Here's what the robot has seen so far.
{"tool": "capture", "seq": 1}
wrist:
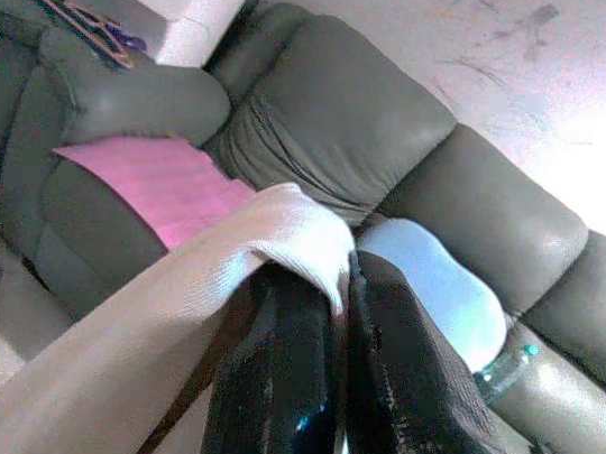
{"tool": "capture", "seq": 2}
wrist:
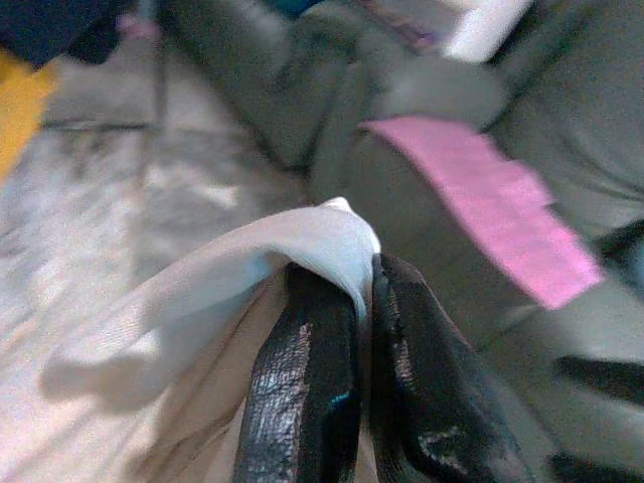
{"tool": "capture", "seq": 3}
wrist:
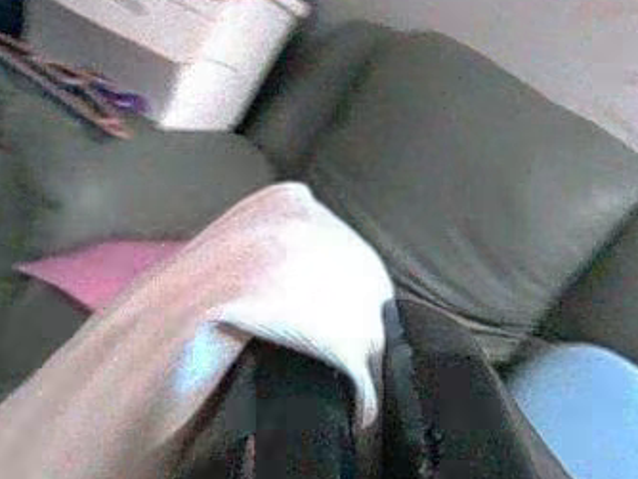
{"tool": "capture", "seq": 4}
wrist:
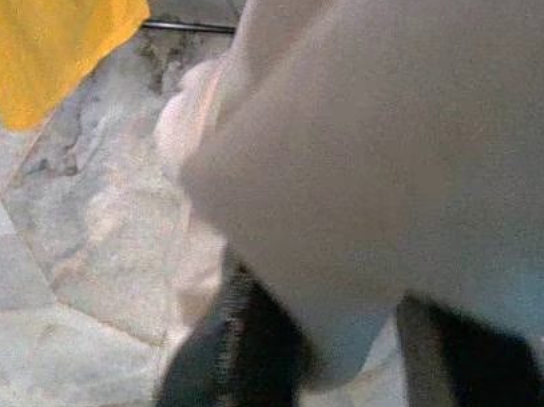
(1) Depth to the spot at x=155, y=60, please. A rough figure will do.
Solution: The camera is 1079 mm from the spot at x=155, y=60.
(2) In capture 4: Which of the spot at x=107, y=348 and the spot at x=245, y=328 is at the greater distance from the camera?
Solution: The spot at x=107, y=348 is further away.
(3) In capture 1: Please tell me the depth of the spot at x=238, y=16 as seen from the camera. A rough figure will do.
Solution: It's 1335 mm away.
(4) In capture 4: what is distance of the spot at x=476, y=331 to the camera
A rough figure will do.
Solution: Close to 61 mm.
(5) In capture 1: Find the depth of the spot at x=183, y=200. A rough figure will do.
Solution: About 936 mm from the camera.
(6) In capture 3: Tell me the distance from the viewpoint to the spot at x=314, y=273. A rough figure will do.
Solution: I'd say 86 mm.
